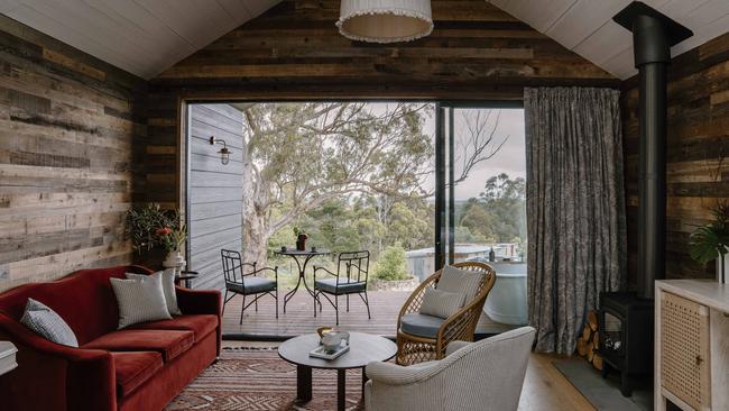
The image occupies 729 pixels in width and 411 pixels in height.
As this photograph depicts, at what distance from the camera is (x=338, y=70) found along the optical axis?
465 centimetres

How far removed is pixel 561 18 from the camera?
4.27 metres

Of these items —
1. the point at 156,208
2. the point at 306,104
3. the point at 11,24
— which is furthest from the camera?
the point at 306,104

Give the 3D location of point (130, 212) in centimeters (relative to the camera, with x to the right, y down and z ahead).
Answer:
(-209, 7, 459)

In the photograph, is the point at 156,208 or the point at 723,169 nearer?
the point at 723,169

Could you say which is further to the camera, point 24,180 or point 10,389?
point 24,180

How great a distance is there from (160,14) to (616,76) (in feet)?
12.8

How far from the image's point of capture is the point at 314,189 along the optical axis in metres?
9.20

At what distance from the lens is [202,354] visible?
3838mm

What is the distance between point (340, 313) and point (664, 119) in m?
3.97

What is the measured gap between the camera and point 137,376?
2.80 m

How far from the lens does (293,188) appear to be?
9.17m

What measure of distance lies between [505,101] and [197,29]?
282 centimetres

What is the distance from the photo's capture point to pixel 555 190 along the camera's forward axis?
4613mm

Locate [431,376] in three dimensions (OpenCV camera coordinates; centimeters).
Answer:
(27, 70, 209)

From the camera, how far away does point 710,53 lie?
3.54m

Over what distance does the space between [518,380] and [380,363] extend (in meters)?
0.62

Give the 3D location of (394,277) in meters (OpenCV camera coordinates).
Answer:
(0.51, 1.24, 8.81)

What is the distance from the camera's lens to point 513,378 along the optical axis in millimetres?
2246

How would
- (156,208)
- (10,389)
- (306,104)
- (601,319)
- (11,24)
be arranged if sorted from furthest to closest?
(306,104)
(156,208)
(601,319)
(11,24)
(10,389)

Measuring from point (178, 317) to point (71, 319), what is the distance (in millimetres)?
814

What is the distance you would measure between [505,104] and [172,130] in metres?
3.14
